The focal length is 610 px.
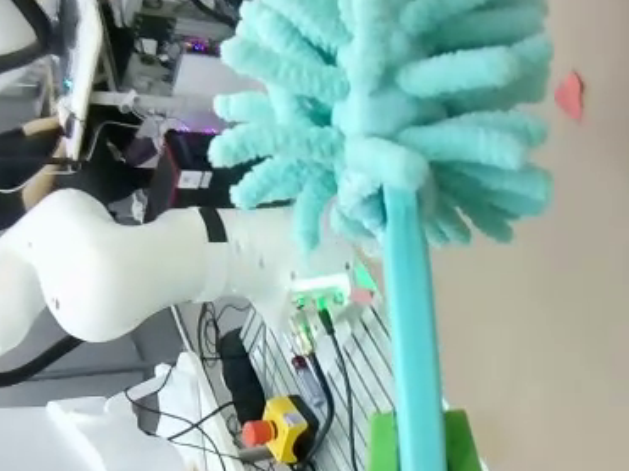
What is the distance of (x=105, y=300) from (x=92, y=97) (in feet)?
5.69

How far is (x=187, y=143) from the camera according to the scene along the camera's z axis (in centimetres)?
214.1

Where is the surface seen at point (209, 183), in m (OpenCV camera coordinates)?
(-0.368, -0.182, 2.103)

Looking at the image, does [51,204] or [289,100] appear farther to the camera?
[51,204]

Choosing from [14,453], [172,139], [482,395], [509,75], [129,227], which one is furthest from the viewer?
[172,139]

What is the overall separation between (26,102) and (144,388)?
448.0 cm

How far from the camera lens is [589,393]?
0.36 metres

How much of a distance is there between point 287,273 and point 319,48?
0.61 metres

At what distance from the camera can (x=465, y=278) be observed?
1.487ft

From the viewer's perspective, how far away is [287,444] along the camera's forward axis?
2.885 feet

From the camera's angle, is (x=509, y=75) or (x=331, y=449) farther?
(x=331, y=449)

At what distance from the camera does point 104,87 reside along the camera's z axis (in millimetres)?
2151

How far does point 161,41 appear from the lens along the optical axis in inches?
83.83

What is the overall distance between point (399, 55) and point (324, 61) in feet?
0.07

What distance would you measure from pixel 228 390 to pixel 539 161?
35.35 inches

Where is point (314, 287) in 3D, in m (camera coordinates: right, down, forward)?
(0.000, 0.065, 0.771)

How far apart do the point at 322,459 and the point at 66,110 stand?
5.908 ft

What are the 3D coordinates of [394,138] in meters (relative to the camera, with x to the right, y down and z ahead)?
(0.019, -0.024, 0.146)

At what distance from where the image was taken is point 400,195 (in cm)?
14.0

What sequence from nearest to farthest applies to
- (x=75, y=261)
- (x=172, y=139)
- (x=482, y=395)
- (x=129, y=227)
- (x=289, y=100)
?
(x=289, y=100)
(x=482, y=395)
(x=75, y=261)
(x=129, y=227)
(x=172, y=139)

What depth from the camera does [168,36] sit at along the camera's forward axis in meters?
2.08

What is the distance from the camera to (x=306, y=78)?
15.2 cm

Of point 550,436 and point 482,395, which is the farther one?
point 482,395
